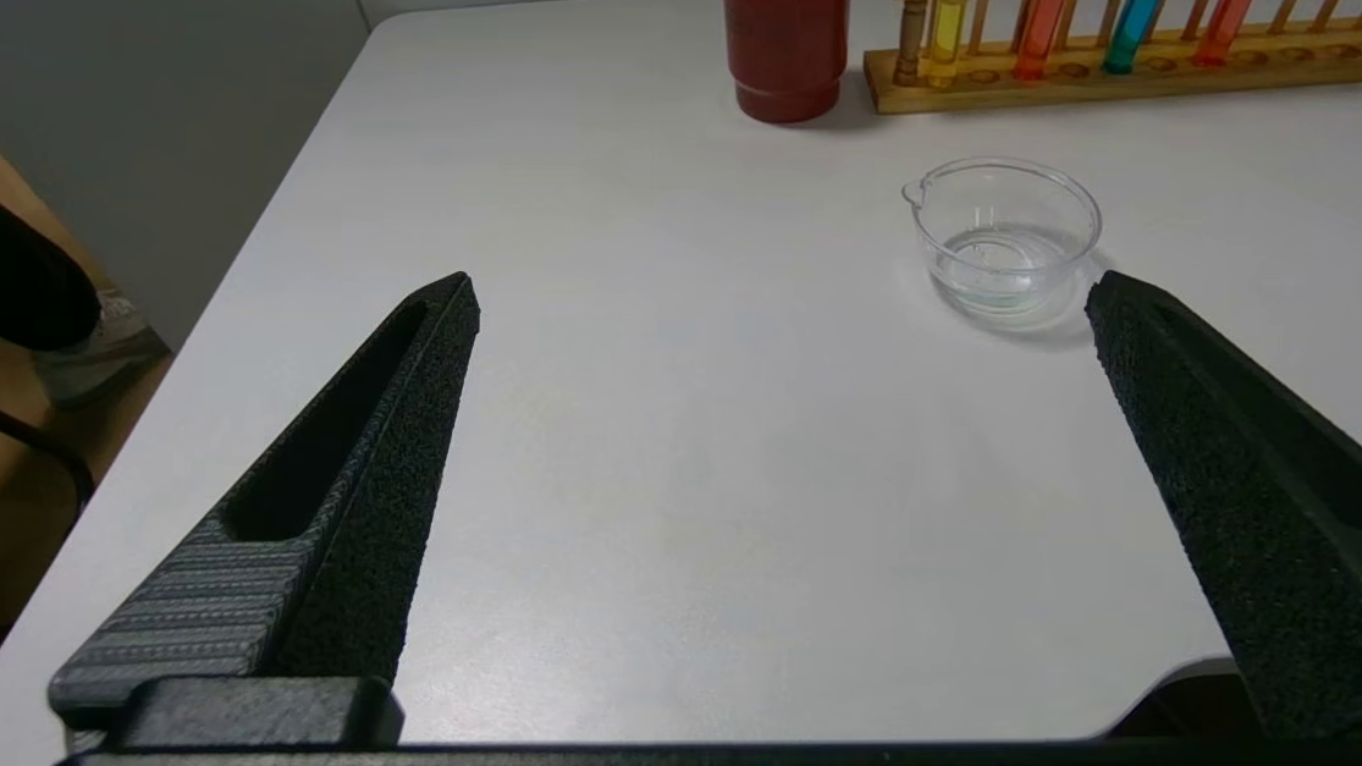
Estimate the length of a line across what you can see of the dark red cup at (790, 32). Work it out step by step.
True size ≈ 7.3 cm
Opposite edges: (726, 32), (845, 32)
Apparent size = 845 − 726 = 119 px
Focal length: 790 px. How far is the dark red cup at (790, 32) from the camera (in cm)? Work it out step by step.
Distance from the camera = focal length × true size ÷ apparent size = 790 × 7.3 ÷ 119 = 48.5 cm
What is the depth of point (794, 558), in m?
0.299
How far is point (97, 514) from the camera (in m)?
0.333
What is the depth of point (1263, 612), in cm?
8.2
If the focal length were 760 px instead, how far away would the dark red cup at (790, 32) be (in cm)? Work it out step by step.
Distance from the camera = focal length × true size ÷ apparent size = 760 × 7.3 ÷ 119 = 46.6 cm
